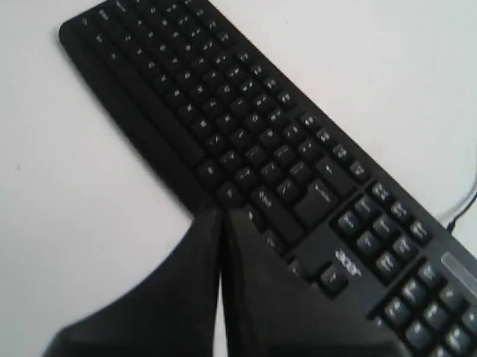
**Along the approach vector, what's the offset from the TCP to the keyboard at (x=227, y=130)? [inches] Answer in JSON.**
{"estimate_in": 8.8}

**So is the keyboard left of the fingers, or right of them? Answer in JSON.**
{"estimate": "right"}

